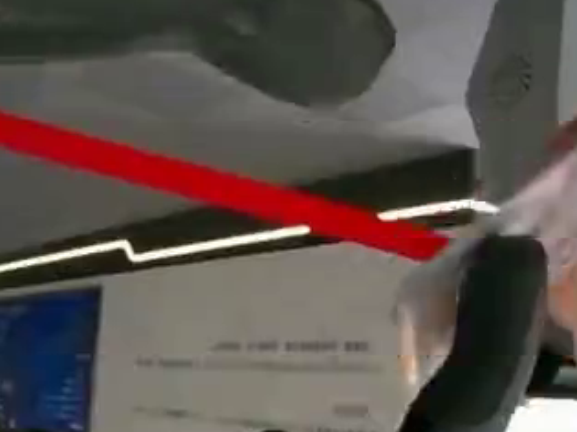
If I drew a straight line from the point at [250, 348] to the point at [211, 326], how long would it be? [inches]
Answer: 15.8 inches
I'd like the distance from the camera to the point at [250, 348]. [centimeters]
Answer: 410.2 centimeters
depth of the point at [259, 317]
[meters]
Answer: 4.112 meters
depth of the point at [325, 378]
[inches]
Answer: 142.5 inches
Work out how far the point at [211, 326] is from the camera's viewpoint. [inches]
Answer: 174.3 inches
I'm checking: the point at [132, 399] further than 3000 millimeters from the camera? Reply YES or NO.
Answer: YES
